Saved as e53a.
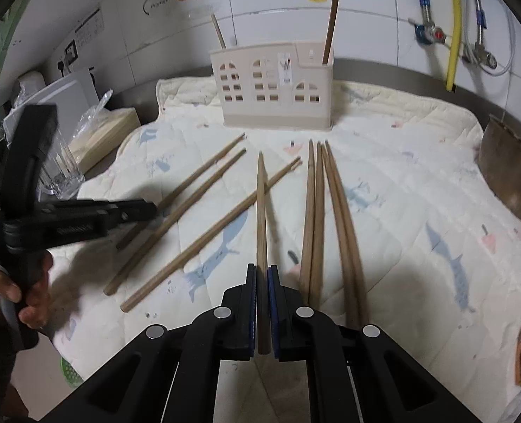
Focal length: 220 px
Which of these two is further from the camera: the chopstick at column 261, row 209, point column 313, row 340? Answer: The chopstick at column 261, row 209
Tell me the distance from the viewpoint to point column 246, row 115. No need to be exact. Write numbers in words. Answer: Thirty-four centimetres
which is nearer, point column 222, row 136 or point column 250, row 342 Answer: Point column 250, row 342
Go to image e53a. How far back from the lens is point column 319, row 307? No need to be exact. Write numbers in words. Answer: Thirteen centimetres
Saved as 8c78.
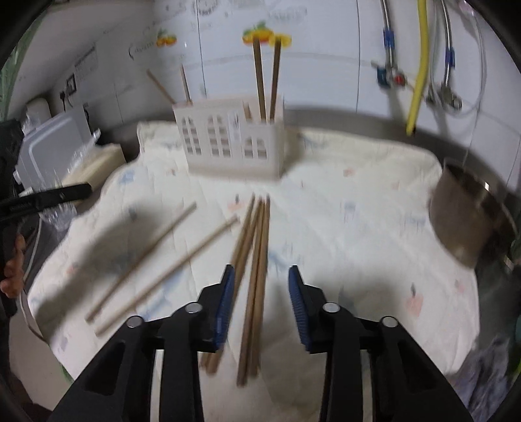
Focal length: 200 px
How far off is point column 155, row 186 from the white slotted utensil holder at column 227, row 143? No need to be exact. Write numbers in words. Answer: Eighteen centimetres
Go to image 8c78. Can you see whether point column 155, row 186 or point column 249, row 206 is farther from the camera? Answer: Point column 155, row 186
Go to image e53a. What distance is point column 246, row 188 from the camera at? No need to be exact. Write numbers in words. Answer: Twenty-three centimetres
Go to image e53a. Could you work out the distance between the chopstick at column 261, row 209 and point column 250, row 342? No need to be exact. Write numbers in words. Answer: Twelve centimetres
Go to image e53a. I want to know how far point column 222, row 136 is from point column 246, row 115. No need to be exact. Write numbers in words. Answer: Six centimetres
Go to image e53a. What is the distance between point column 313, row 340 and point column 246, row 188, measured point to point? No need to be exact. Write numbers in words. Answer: Eighteen centimetres
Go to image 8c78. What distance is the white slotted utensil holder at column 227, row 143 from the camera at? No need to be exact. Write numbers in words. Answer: Thirty-one centimetres
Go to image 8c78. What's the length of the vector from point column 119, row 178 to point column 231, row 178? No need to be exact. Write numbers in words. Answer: Twenty-eight centimetres
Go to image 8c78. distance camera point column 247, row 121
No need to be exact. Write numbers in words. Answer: Twenty-seven centimetres
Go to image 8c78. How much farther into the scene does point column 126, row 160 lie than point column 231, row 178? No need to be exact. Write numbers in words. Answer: Eighteen centimetres
